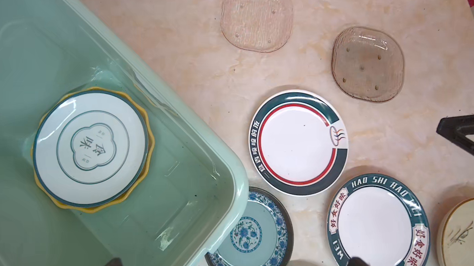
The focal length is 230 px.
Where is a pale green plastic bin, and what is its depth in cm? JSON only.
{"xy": [16, 46], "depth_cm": 29.8}
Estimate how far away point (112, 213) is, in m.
0.384
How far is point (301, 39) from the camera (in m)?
0.464
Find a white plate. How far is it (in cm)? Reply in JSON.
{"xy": [90, 146], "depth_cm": 38.1}
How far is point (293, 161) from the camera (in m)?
0.417
